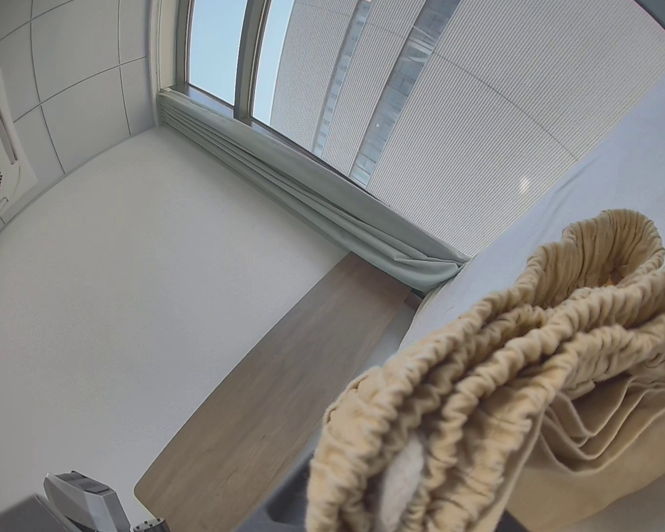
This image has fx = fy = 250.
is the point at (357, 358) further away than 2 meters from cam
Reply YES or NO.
NO
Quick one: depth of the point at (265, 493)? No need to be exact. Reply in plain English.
Around 0.63 meters.
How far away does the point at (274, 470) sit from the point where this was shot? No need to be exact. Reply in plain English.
I'd estimate 0.70 meters.
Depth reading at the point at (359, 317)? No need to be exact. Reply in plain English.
About 1.13 meters.
